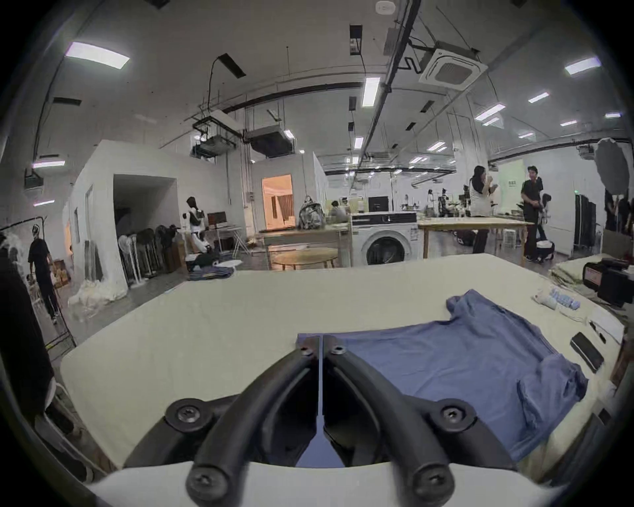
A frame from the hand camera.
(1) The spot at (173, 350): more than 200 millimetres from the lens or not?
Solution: yep
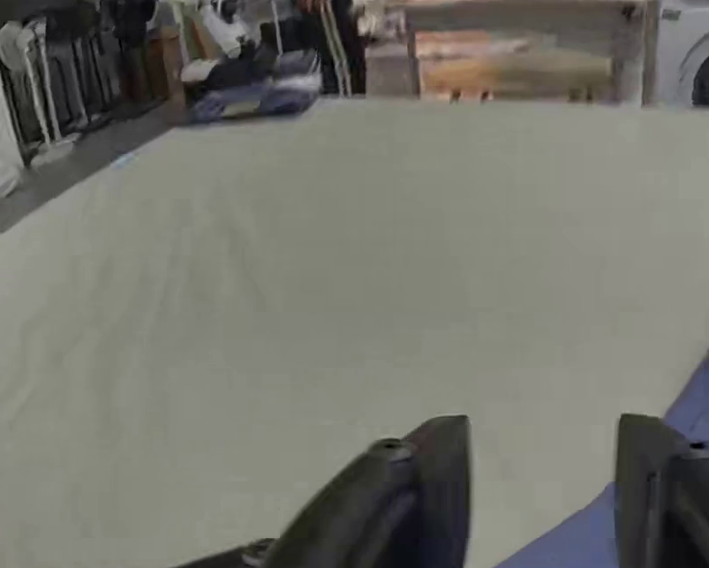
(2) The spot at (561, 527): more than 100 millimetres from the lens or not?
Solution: yep
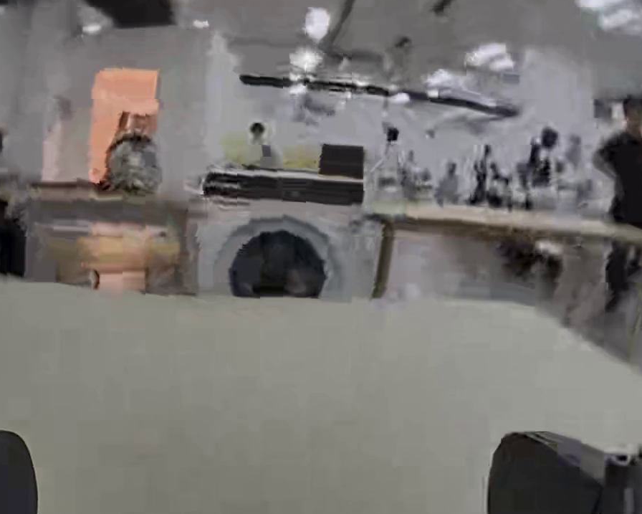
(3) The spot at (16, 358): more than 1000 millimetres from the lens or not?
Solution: nope
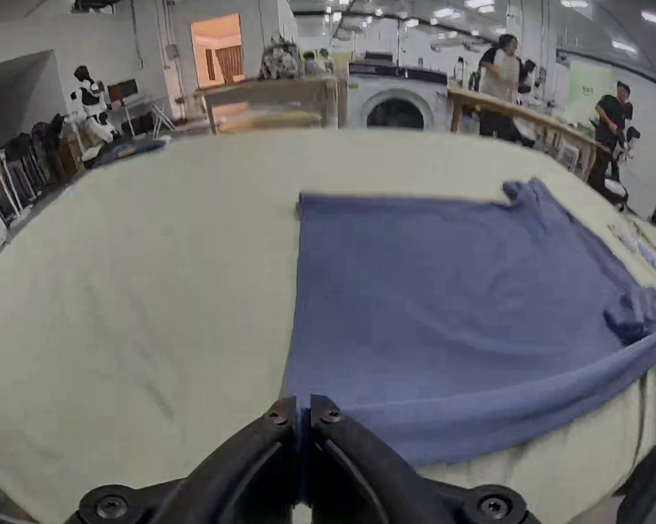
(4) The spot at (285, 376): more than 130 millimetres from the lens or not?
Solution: yep
